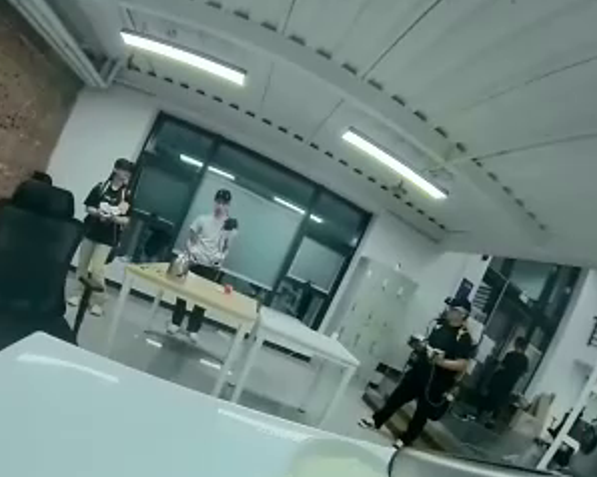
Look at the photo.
### Please tell me whether the spot at column 397, row 141 or the spot at column 17, row 247 is farther from the camera.
Looks like the spot at column 397, row 141.

### Distance to the spot at column 283, row 79 exceeds distance to the spot at column 479, row 101 by how much?
Close to 3.3 ft.

### Find the difference in distance from the camera, the spot at column 393, row 203 versus the spot at column 7, row 329.
Roughly 12.0 ft.

